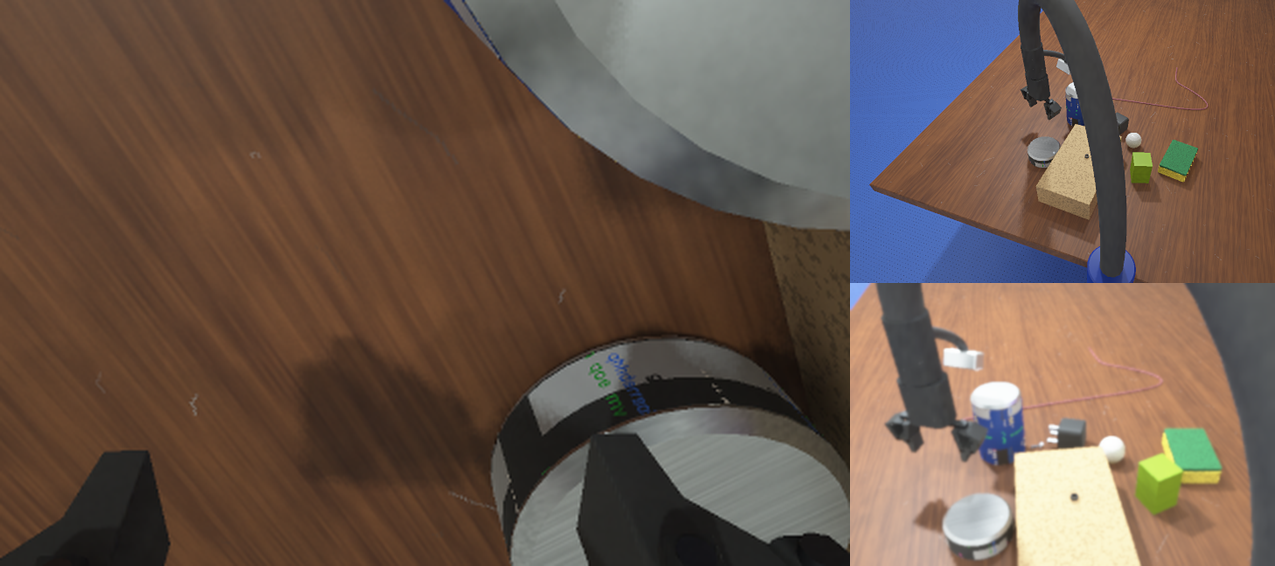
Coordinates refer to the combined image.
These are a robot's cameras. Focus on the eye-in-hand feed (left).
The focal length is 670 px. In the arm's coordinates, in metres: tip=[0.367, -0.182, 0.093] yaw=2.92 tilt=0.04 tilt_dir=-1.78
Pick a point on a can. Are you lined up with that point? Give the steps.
Can: at (695, 439)
Spot straight below the gripper: (363, 271)
Error right in the picture: about 0.072 m
Error up in the picture: about -0.026 m
Picture right, in the arm's axes = (cos(yaw), sin(yaw)) = (cos(2.92), sin(2.92)) = (-0.976, 0.220)
Picture up, in the arm's axes = (-sin(yaw), cos(yaw)) = (-0.220, -0.976)
Move = error right * picture right + error up * picture up = 0.072 * (-0.976, 0.220) + (-0.026) * (-0.220, -0.976) = (-0.065, 0.041) m
Goal = tip + move = (0.367, -0.182) + (-0.065, 0.041) = (0.302, -0.141) m
Length of the move = sqrt((-0.065)^2 + 0.041^2) = 0.077 m
Lined up (within 0.02 m)? 0.077 >= 0.02, so no
